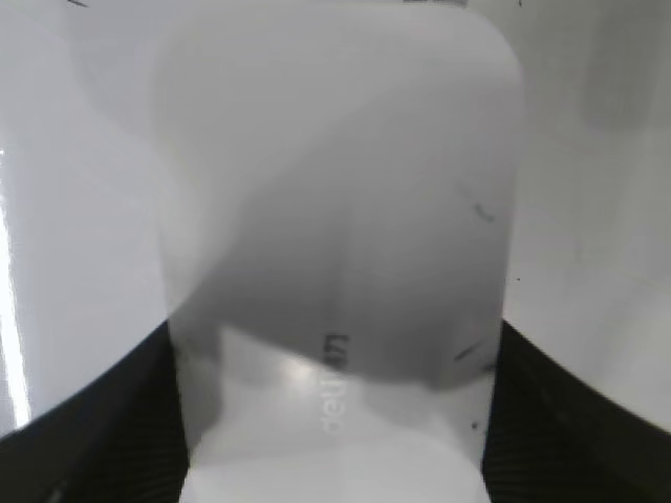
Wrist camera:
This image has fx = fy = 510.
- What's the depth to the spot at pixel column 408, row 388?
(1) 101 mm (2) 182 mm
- 1
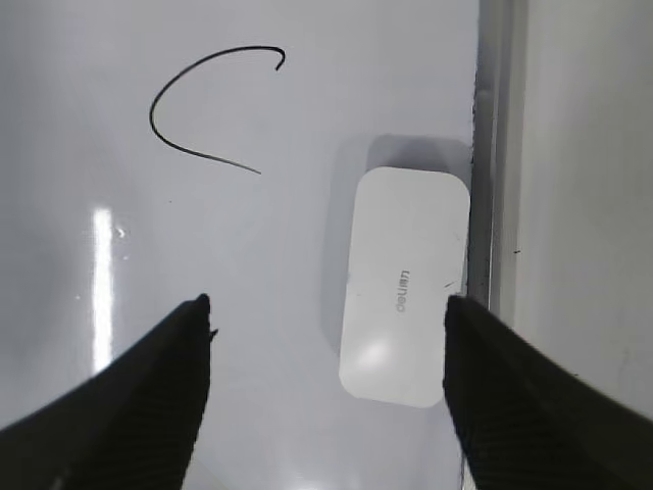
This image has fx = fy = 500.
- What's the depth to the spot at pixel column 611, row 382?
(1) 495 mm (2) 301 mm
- 2
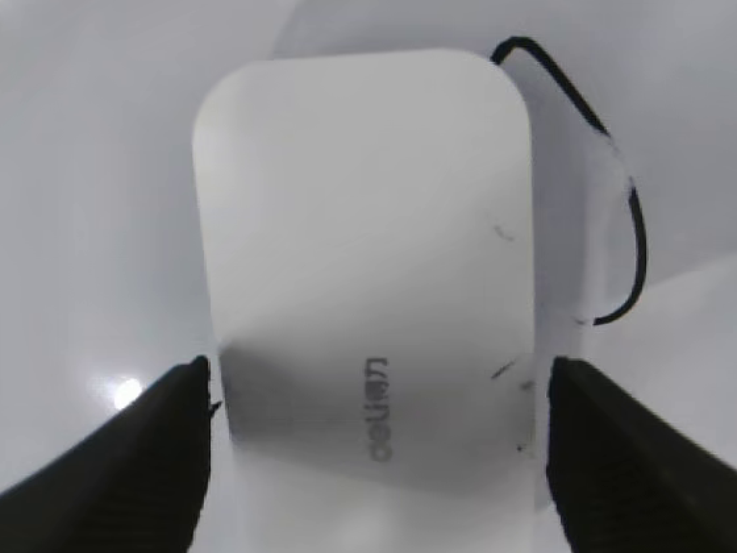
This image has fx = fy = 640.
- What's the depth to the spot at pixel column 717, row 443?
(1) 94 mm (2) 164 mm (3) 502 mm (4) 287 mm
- 2
